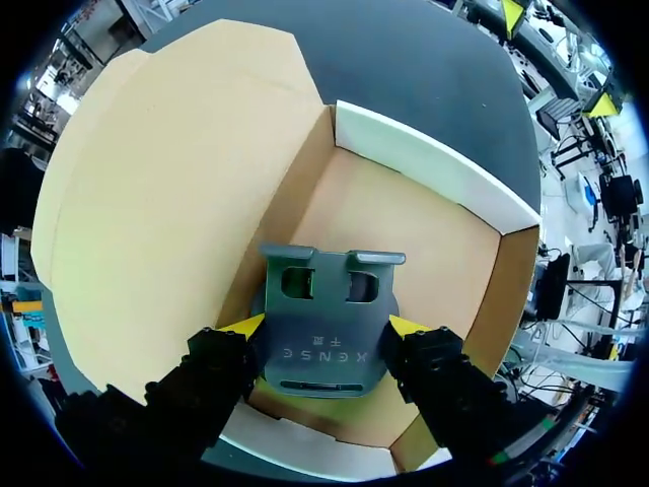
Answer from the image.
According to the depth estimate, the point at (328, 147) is 11.5 centimetres from the camera.
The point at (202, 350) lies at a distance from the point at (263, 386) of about 7.1 centimetres.
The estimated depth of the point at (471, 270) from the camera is 12.0 centimetres.
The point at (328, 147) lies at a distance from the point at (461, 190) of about 8.3 centimetres.
